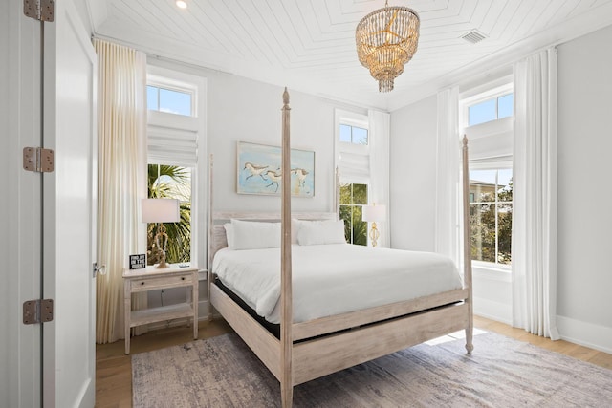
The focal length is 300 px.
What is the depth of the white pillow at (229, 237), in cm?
348.2
